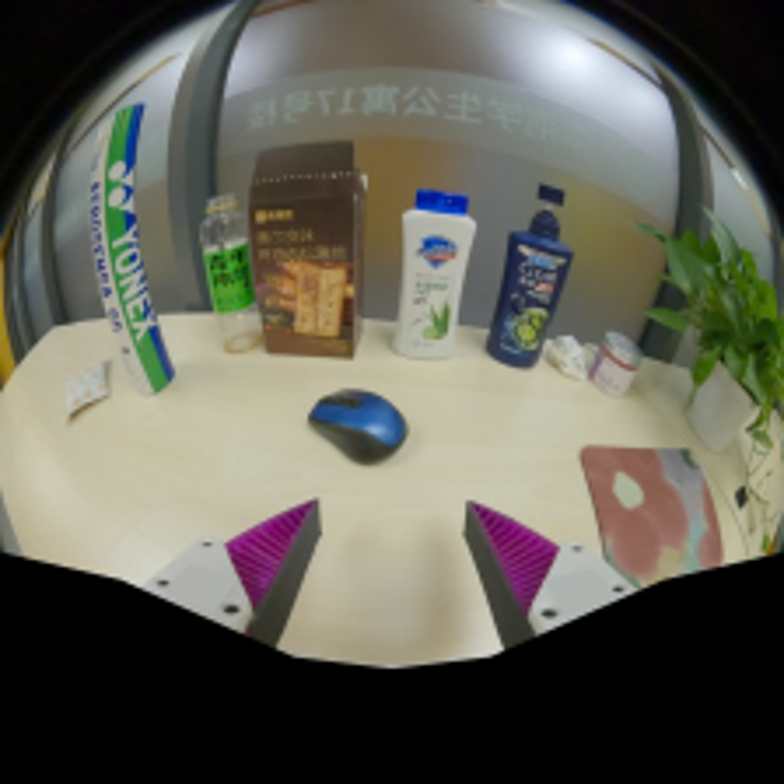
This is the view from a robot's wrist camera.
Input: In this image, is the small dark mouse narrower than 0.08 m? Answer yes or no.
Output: Yes.
